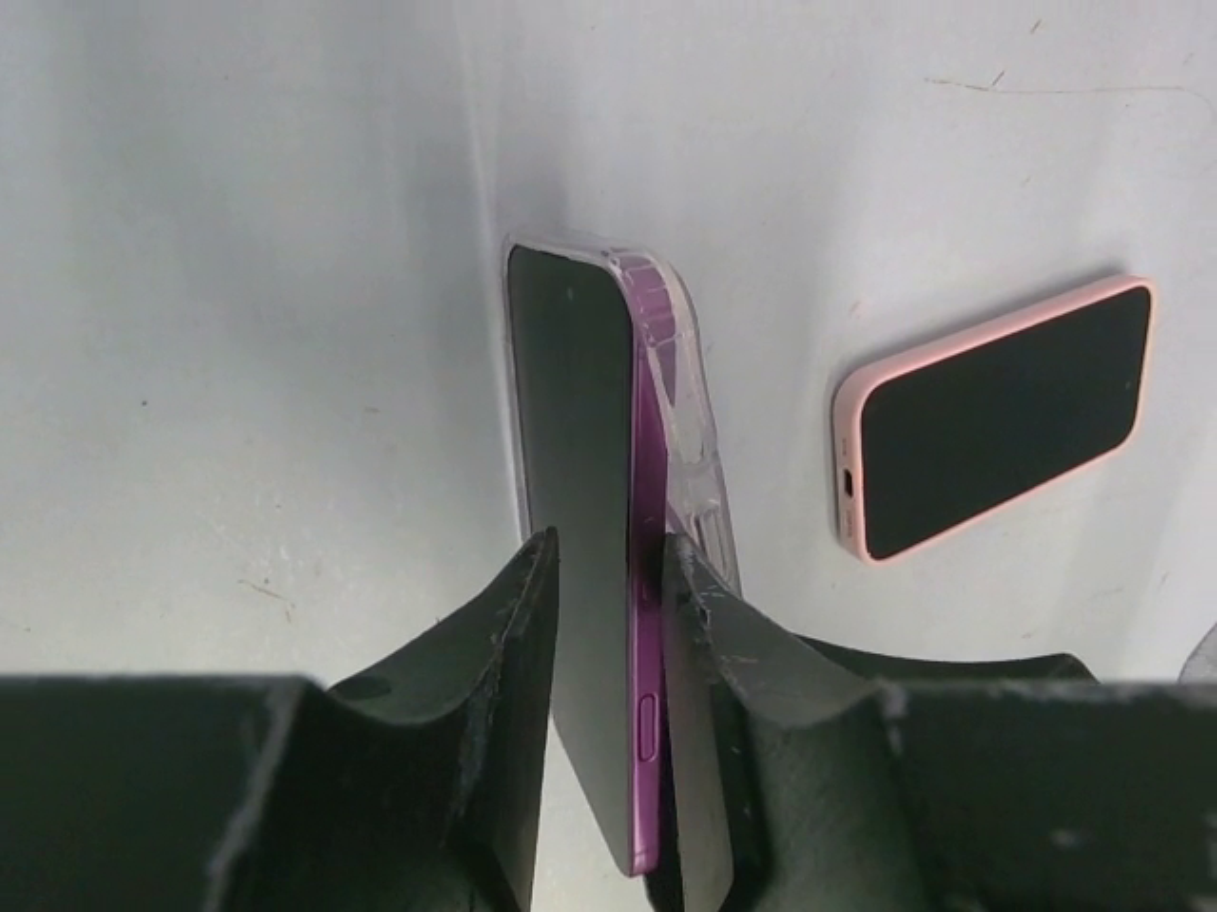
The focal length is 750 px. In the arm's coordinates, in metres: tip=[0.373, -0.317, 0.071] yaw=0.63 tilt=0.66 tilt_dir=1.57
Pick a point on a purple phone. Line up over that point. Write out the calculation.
Purple phone: pixel (580, 494)
Where the gripper would land: (592, 536)
Gap right in the picture: about 0.002 m
Gap up in the picture: about 0.005 m
Picture right, in the arm's axes = (cos(yaw), sin(yaw)) = (cos(0.63), sin(0.63)) = (0.808, 0.589)
Picture up, in the arm's axes = (-sin(yaw), cos(yaw)) = (-0.589, 0.808)
Move = gap right * picture right + gap up * picture up = 0.002 * (0.808, 0.589) + 0.005 * (-0.589, 0.808) = (-0.001, 0.005) m
New position = tip + move = (0.373, -0.317) + (-0.001, 0.005) = (0.372, -0.312) m
Distance to move = sqrt((-0.001)^2 + 0.005^2) = 0.005 m
Already lined up (within 0.02 m)? 0.005 < 0.02, so yes
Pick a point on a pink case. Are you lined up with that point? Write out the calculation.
Pink case: pixel (993, 418)
Where the gripper would land: (592, 536)
Gap right in the picture: about 0.178 m
Gap up in the picture: about -0.012 m, ignoring height (the point only appears above the landing spot because of the viewpoint)
Picture right, in the arm's axes = (cos(yaw), sin(yaw)) = (cos(0.63), sin(0.63)) = (0.808, 0.589)
Picture up, in the arm's axes = (-sin(yaw), cos(yaw)) = (-0.589, 0.808)
Move = gap right * picture right + gap up * picture up = 0.178 * (0.808, 0.589) + (-0.012) * (-0.589, 0.808) = (0.151, 0.095) m
New position = tip + move = (0.373, -0.317) + (0.151, 0.095) = (0.524, -0.222) m
Distance to move = sqrt(0.151^2 + 0.095^2) = 0.178 m
Lined up (within 0.02 m)? 0.178 >= 0.02, so no
